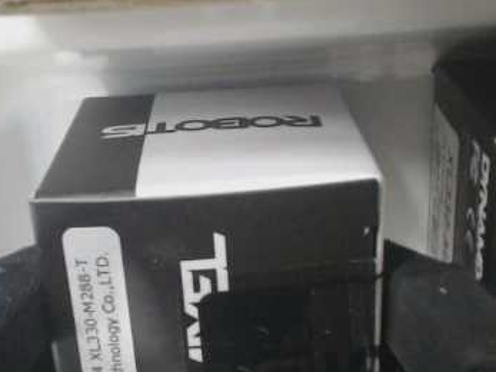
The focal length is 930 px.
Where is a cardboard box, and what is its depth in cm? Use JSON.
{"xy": [209, 239], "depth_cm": 12.5}
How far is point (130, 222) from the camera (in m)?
0.12
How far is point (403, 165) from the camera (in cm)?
18.0
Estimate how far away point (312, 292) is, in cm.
12.9
